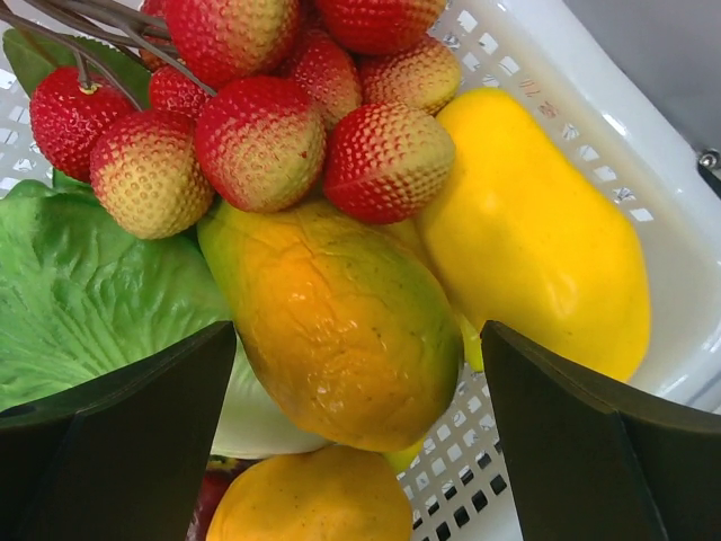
How far should you strafe to line up with the white slotted plastic basket at (530, 47)? Reply in plain English. Roughly 5.5 cm to the right for the white slotted plastic basket at (530, 47).
Estimate how much forward motion is left before the fingertips come level with the red fruit at (71, 115). Reply in plain English. I'd say 4.7 cm.
Is the tool tip left of the red fruit at (71, 115)? nope
What forward distance along the tool axis separates the fingertips from the white slotted plastic basket at (530, 47)? Reply in plain English. I'd say 6.3 cm.
